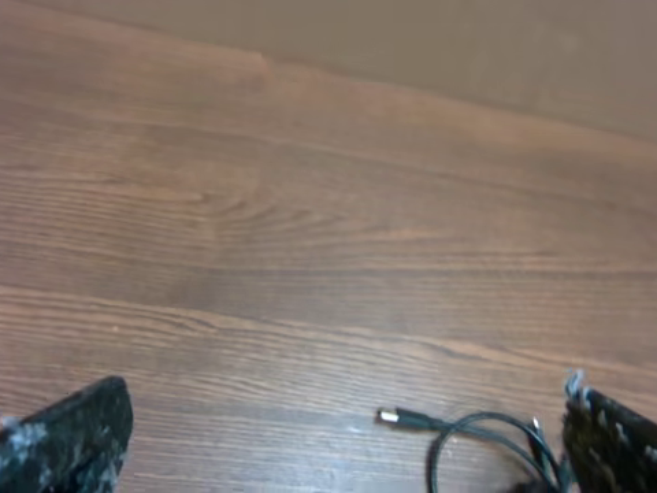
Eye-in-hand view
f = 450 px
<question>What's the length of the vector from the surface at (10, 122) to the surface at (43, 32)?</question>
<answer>~155 millimeters</answer>
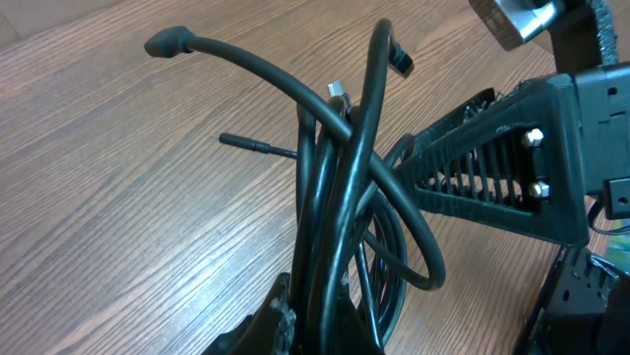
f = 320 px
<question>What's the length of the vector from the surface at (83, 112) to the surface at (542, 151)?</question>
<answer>~485 millimeters</answer>
